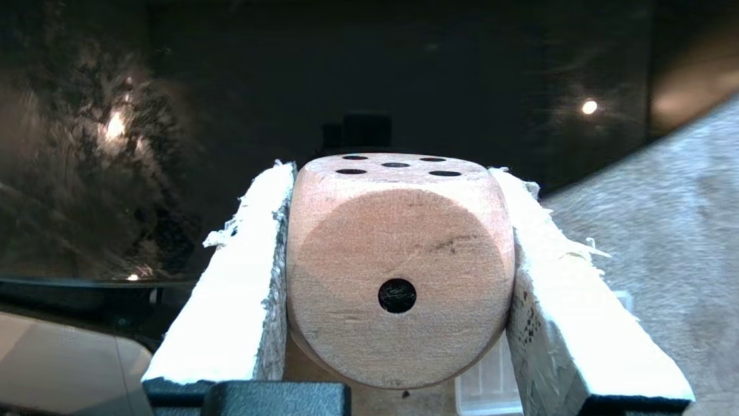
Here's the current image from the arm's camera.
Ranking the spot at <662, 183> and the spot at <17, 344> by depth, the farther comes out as the spot at <662, 183>.
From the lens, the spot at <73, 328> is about 39 centimeters away.
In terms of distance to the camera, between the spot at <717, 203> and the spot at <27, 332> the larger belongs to the spot at <717, 203>.
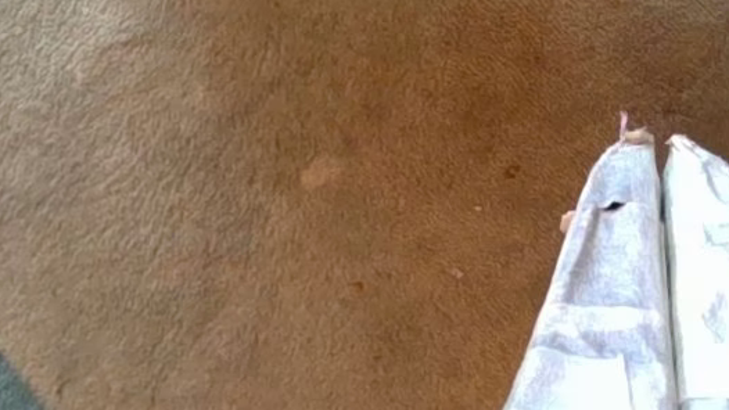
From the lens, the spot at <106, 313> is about 66 centimeters away.
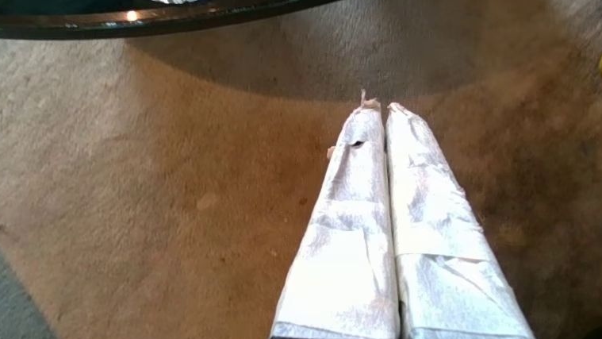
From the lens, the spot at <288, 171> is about 69 centimeters away.
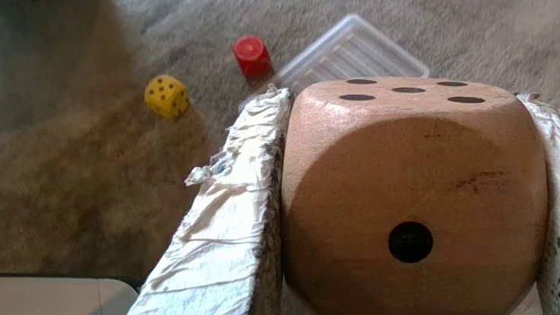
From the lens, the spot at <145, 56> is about 91 centimeters away.
